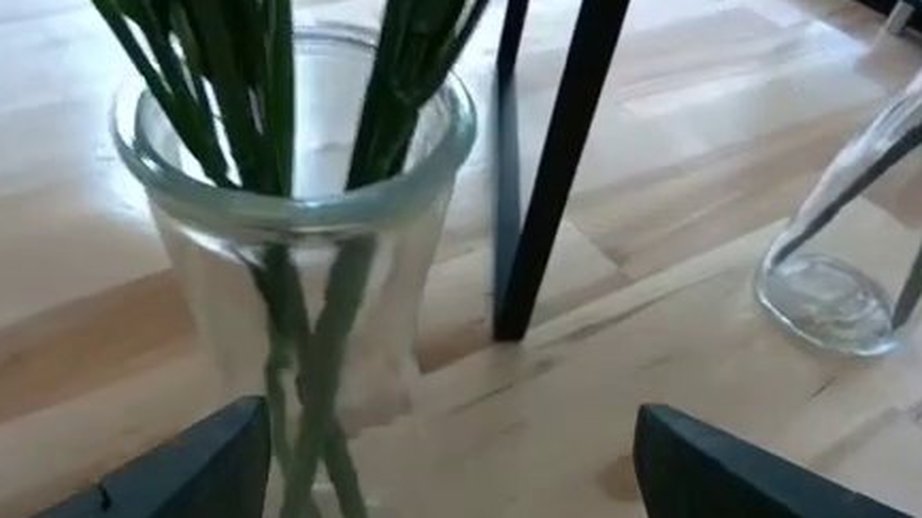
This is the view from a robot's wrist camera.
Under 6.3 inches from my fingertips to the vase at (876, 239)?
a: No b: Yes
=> a
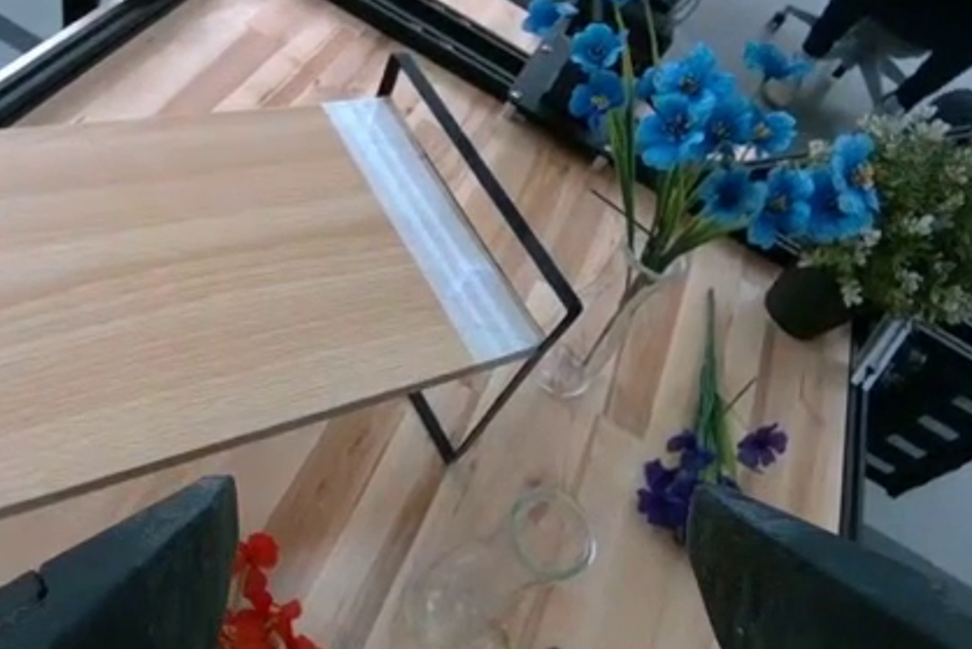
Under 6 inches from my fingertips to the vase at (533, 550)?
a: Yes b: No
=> b
